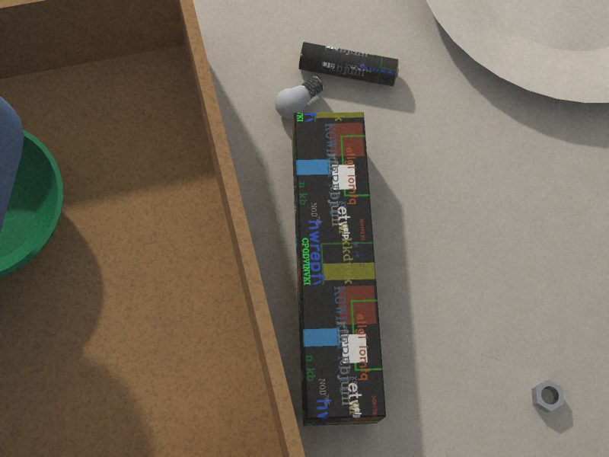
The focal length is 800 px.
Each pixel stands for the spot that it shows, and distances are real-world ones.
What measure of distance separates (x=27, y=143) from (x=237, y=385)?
0.627 ft

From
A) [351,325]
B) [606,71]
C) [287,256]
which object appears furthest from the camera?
[606,71]

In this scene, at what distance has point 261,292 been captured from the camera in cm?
41.0

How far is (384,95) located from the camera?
53.8 cm

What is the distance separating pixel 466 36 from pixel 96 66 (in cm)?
24.9

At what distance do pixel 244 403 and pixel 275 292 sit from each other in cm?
7.0

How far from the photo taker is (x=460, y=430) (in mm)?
466

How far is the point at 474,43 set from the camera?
53.7cm

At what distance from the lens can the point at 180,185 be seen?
50.5cm

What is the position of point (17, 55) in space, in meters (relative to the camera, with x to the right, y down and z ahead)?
(-0.182, -0.109, 0.504)

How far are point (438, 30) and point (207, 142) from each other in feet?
0.596

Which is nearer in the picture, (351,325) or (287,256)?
(351,325)

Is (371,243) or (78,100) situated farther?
(78,100)

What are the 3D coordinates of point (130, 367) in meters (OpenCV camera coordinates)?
(-0.102, 0.081, 0.465)

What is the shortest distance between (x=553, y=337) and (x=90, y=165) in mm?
308

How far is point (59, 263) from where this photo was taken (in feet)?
1.586

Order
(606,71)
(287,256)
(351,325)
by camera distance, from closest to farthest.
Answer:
(351,325), (287,256), (606,71)

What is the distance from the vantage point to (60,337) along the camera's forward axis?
0.469m

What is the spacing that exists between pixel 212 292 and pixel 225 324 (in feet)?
0.070

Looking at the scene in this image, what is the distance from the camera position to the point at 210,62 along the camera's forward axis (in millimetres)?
539

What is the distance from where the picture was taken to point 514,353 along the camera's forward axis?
48.4 centimetres

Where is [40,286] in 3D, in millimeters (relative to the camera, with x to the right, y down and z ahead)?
(-159, 35, 478)

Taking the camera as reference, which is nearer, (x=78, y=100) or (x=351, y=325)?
(x=351, y=325)
